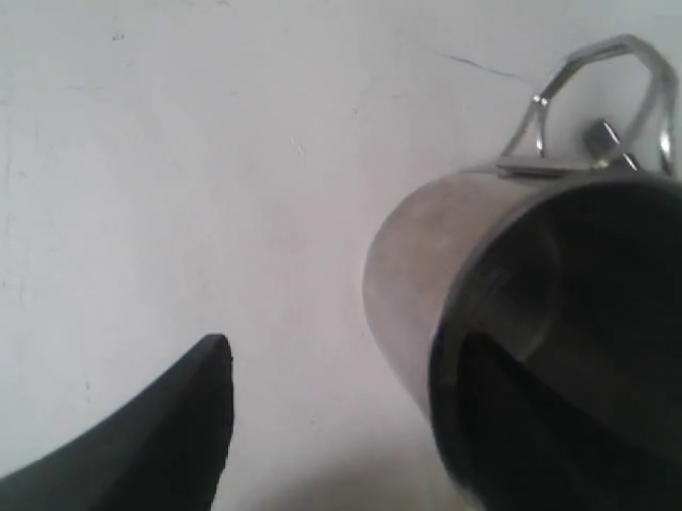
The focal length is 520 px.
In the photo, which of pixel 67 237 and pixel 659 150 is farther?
pixel 659 150

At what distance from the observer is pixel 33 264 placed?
6.57 inches

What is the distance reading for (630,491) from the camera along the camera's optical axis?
6.2 centimetres

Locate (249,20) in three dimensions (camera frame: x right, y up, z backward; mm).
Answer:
(-29, 69, -172)

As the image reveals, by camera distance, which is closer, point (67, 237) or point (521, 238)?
point (67, 237)

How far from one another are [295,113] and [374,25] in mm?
41

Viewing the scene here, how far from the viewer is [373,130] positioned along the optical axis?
0.184m

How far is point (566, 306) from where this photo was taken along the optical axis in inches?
7.38

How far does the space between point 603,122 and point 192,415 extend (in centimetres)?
18.0

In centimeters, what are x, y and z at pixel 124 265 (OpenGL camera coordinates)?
(-7.0, -1.1, -17.2)

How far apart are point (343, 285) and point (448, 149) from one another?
6.2cm

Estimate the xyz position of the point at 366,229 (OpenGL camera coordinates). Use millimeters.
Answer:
(10, 1, -187)

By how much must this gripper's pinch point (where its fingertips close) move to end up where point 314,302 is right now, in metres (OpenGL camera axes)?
(-0.010, 0.007, -0.066)

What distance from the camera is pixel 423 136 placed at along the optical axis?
0.187 meters

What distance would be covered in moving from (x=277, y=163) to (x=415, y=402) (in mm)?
99

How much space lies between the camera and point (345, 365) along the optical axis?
18.9 cm

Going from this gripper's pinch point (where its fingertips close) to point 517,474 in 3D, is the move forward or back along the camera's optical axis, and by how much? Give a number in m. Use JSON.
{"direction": "back", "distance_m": 0.033}

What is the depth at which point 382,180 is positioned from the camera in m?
0.186

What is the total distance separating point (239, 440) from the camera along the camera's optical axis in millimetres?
184

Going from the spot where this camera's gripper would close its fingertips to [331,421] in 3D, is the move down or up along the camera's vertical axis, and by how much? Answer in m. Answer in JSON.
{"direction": "down", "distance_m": 0.036}

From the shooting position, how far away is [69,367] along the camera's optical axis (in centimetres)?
17.1

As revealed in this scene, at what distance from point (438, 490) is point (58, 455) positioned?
164mm

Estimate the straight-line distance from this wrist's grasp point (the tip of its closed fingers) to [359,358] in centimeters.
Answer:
7.2
